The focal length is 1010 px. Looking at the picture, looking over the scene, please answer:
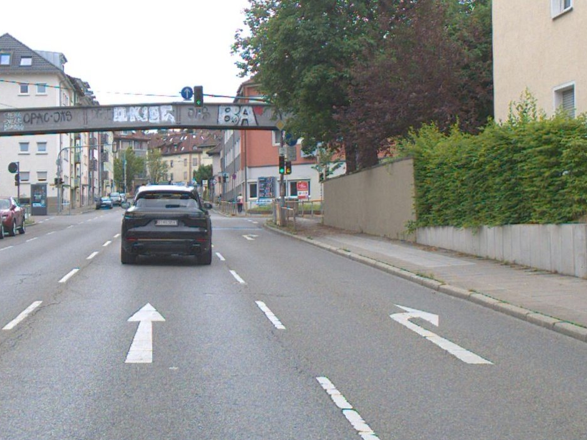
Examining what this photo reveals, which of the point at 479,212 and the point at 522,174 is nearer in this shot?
the point at 522,174

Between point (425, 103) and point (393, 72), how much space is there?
5.88 ft

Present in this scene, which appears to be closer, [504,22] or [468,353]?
[468,353]

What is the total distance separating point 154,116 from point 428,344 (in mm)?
44461

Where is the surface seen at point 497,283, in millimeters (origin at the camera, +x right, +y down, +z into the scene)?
(3204, 947, 16379)

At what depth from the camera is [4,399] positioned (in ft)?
24.8

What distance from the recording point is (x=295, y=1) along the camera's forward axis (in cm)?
3701

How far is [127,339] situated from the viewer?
10.7 metres

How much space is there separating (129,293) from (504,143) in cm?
881

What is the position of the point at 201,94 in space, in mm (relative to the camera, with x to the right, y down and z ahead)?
(-4397, -5714, 47642)

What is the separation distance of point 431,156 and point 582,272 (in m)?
9.67

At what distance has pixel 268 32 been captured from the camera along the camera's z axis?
1523 inches

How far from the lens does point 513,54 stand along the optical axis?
87.9 feet

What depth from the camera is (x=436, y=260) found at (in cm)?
2123

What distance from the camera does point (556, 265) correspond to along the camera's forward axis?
1795 cm

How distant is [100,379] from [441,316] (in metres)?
5.83

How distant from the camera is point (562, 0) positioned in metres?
24.0

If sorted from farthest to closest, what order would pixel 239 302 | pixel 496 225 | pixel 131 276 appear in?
pixel 496 225 → pixel 131 276 → pixel 239 302

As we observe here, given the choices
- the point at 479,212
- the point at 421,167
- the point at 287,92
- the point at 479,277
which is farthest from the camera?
the point at 287,92

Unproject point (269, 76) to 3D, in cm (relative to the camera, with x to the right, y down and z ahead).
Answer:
(-95, -534, 3914)

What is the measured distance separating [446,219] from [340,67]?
9.97 meters

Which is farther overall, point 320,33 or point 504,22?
point 320,33

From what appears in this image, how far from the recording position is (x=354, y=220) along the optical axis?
3657cm
